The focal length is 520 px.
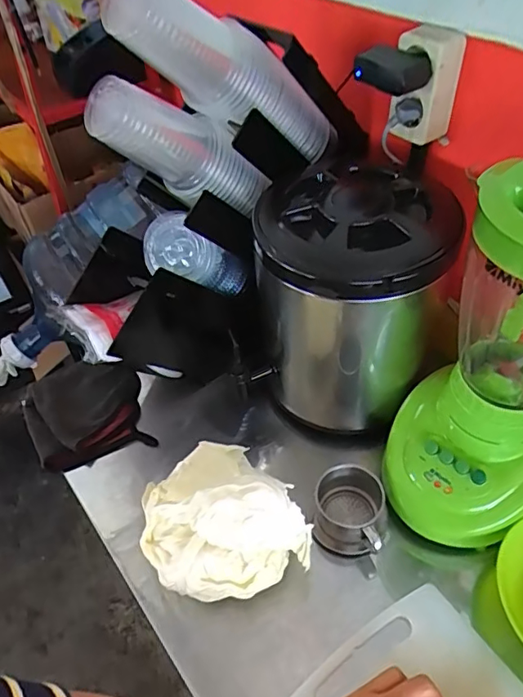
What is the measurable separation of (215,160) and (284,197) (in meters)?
0.087

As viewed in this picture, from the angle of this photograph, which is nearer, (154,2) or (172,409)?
(154,2)

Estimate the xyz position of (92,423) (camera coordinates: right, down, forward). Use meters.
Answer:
(-0.231, 0.103, 0.716)

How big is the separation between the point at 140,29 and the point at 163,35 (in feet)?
0.145

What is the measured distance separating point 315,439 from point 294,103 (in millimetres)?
416

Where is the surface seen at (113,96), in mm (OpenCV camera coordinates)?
(-141, -240, 498)

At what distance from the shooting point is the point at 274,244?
596 millimetres

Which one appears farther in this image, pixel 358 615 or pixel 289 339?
pixel 289 339

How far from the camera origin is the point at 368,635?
52.3cm

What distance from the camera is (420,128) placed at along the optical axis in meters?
0.567

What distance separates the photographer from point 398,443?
610mm

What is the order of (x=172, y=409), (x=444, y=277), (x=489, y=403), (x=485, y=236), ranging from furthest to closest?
1. (x=172, y=409)
2. (x=444, y=277)
3. (x=489, y=403)
4. (x=485, y=236)

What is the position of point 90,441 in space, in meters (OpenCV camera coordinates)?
(-0.225, 0.123, 0.688)

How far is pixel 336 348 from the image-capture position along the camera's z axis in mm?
661

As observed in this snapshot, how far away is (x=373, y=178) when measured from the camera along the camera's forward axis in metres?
0.602

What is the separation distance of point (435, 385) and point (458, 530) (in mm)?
159

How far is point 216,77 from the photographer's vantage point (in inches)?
20.09

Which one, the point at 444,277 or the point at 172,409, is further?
the point at 172,409

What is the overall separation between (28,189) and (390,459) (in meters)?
0.909

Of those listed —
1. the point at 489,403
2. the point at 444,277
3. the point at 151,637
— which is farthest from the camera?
the point at 151,637

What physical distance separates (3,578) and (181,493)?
1095 mm

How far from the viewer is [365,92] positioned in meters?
0.653

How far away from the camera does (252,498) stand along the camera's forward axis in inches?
19.27
